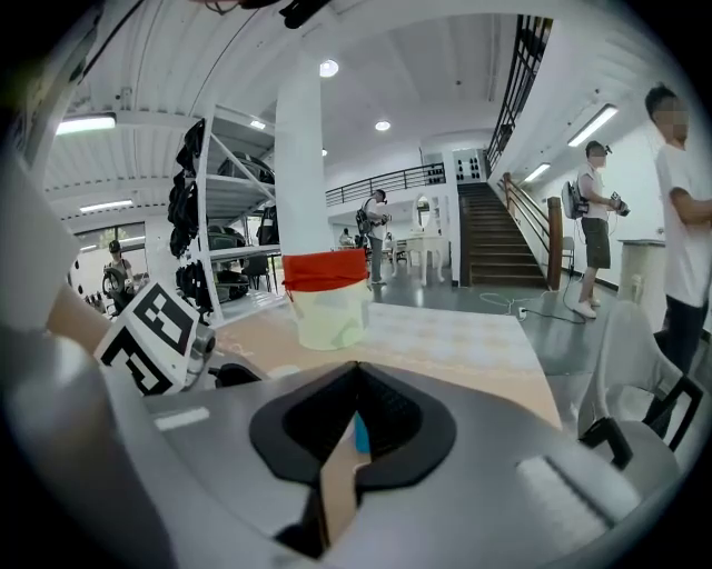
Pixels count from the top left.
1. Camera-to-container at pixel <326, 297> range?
298 mm
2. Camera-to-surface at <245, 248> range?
886 mm
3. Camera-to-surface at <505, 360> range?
214 mm
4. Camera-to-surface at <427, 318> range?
416 mm
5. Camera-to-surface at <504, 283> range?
2072 mm
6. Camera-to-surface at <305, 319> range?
312 mm
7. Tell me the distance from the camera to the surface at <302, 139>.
840 mm
